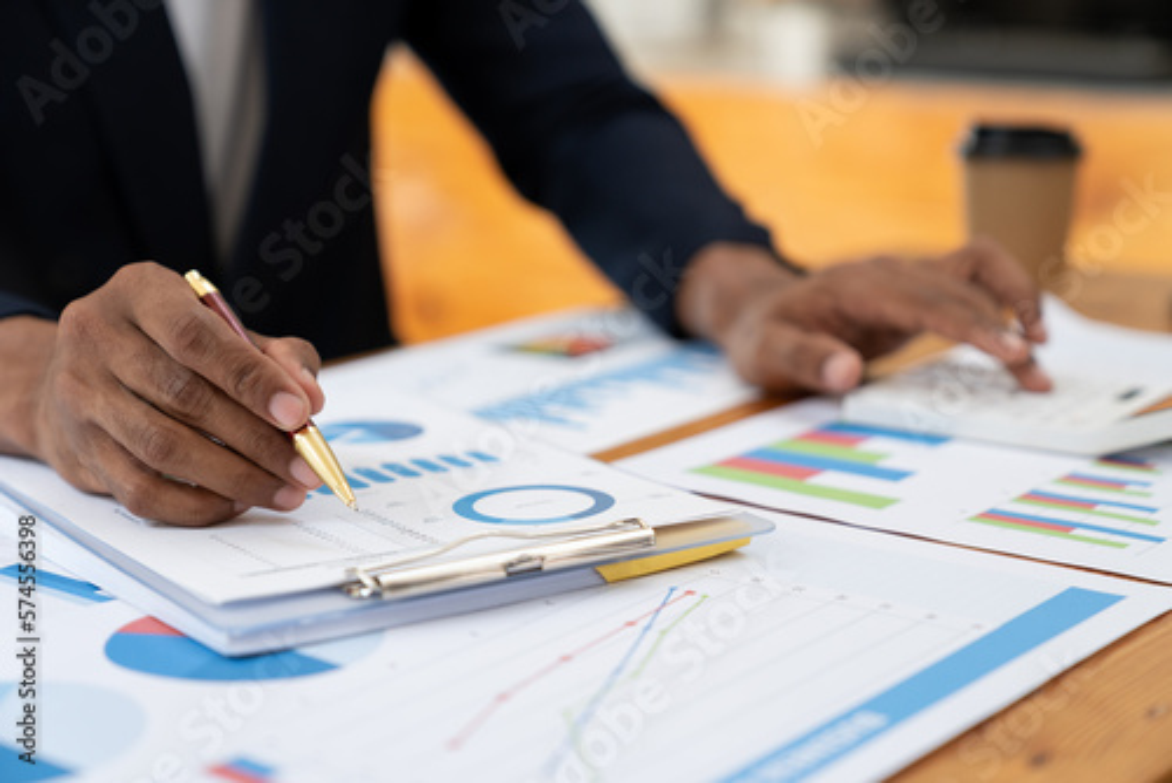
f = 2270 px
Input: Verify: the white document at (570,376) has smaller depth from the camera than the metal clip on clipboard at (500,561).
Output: No
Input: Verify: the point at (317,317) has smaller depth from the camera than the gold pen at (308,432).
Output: No
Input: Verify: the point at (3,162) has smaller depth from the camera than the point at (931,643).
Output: No
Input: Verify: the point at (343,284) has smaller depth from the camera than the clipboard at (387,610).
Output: No
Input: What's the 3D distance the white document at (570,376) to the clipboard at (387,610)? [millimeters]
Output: 416 millimetres
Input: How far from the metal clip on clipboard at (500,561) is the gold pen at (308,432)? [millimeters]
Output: 101 millimetres
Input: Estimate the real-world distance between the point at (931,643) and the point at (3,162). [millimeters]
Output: 693 millimetres
